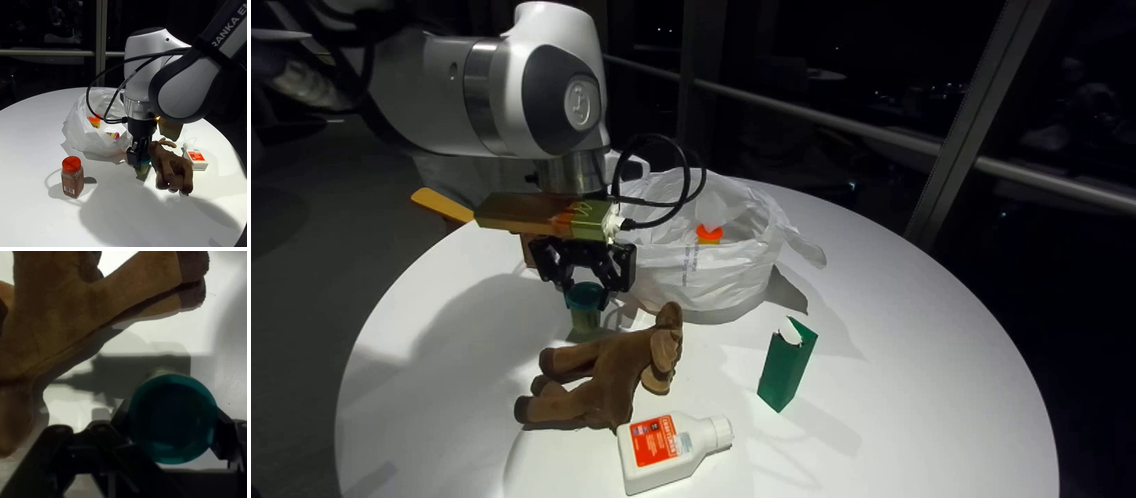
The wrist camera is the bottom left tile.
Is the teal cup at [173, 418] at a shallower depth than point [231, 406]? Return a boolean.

true

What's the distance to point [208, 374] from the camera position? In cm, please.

About 20.6 centimeters.

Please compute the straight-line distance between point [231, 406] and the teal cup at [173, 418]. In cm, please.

8.5 centimeters

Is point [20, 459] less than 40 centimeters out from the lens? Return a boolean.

true

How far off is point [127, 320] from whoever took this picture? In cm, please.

Somewhere near 18.2 centimeters.

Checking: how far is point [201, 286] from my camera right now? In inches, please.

It's about 6.7 inches away.

